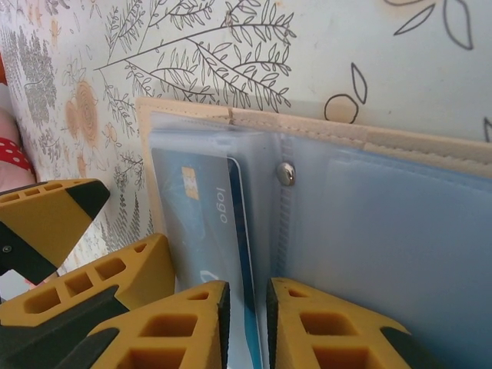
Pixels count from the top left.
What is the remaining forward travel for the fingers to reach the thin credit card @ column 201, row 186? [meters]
0.022
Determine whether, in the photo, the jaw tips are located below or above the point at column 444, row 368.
above
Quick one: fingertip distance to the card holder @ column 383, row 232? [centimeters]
4.6
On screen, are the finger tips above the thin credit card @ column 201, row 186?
no
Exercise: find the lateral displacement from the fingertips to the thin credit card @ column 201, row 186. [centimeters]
1.6 left
